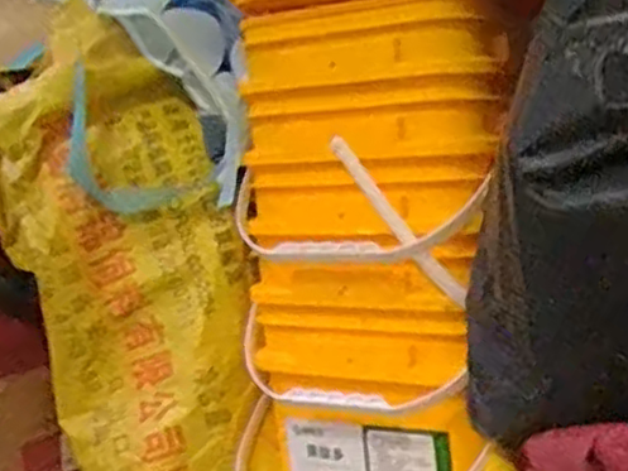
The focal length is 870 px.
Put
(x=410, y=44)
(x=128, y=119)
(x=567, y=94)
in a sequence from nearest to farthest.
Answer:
(x=567, y=94), (x=410, y=44), (x=128, y=119)

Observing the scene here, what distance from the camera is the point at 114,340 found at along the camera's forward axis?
0.876 m

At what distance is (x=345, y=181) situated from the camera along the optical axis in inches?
28.78

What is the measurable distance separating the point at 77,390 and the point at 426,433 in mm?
371

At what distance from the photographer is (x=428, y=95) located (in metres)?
0.704

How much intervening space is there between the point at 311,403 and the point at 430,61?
0.303 meters

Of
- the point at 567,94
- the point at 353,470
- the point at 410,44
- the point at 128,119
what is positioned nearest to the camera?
the point at 567,94

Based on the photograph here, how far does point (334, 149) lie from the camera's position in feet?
2.342

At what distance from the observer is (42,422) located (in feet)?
2.954

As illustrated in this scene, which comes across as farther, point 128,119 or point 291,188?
point 128,119

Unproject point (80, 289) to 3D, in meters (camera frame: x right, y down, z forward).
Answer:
(-0.230, 0.054, 0.872)

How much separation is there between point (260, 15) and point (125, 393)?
404 millimetres

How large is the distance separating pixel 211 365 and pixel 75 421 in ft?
0.553

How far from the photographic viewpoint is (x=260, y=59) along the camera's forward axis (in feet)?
2.518

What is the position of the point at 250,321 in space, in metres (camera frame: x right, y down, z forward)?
(-0.059, 0.081, 0.817)

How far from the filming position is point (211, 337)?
0.844 meters

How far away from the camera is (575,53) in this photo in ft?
1.599

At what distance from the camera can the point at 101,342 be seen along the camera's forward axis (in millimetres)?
883

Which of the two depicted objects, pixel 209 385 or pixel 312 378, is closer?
pixel 312 378

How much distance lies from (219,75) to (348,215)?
21.7 centimetres

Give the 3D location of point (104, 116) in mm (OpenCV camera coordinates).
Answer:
(-202, -115, 859)

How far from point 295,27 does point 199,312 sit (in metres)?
0.293

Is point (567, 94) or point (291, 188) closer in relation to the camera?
point (567, 94)
